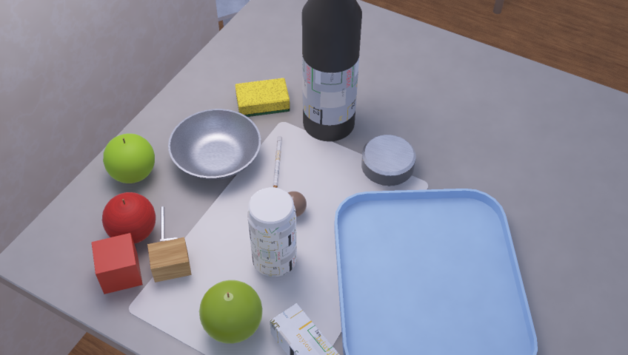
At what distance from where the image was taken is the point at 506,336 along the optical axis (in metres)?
1.009

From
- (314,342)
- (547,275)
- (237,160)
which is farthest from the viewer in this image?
(237,160)

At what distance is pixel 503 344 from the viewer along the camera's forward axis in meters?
1.002

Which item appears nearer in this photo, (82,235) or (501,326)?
(501,326)

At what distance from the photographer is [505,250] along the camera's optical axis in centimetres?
109.7

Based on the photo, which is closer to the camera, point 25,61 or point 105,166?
point 105,166

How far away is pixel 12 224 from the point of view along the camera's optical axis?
1.380 meters

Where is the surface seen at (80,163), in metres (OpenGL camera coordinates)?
(-0.469, 0.029, -1.491)

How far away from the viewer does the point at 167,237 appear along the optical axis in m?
1.114

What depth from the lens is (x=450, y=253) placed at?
1.093 m

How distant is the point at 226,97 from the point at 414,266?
458mm

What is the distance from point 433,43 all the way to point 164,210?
601 mm

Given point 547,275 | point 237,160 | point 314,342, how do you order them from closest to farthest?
1. point 314,342
2. point 547,275
3. point 237,160

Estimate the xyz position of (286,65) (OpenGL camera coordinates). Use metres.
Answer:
(-0.049, 0.204, -1.353)

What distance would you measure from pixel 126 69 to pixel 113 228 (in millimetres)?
541

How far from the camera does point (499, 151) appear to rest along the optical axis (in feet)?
4.020

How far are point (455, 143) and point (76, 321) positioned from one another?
654 millimetres

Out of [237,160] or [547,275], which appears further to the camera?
[237,160]

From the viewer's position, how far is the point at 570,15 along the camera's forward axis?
2.532 m

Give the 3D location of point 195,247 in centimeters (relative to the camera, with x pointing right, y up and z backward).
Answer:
(-17.5, -10.4, -110.1)

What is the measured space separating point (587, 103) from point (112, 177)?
813mm

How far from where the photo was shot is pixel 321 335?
3.180ft

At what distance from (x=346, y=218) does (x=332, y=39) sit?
270mm
